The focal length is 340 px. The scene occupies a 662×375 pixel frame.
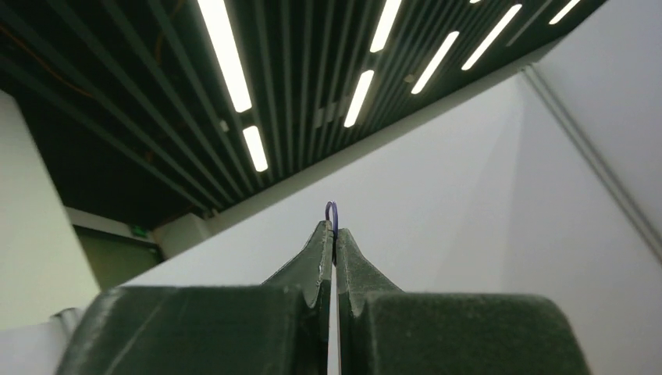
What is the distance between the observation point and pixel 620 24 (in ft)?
2.301

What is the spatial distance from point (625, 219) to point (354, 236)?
2.292 feet

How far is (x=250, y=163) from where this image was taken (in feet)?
10.759

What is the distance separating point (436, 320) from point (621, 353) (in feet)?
3.387

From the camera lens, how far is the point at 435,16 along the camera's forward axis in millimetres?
2740

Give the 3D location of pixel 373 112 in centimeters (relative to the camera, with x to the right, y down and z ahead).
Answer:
(40.1, -85.5, 369.9)

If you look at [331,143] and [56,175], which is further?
[331,143]

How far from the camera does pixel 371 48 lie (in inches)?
105.46

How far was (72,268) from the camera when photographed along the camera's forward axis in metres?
1.134

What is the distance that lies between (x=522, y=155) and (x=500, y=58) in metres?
3.747

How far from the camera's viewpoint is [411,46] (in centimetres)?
294.4

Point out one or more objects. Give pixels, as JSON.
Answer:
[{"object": "purple cable", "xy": [332, 206]}]

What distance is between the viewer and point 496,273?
0.775 meters

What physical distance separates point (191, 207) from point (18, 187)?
2437 millimetres

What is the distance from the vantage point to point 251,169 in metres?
3.401

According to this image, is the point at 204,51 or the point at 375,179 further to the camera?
the point at 204,51

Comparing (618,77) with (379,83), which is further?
(379,83)

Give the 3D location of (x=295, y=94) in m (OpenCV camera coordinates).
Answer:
(-0.329, -0.767, 2.672)
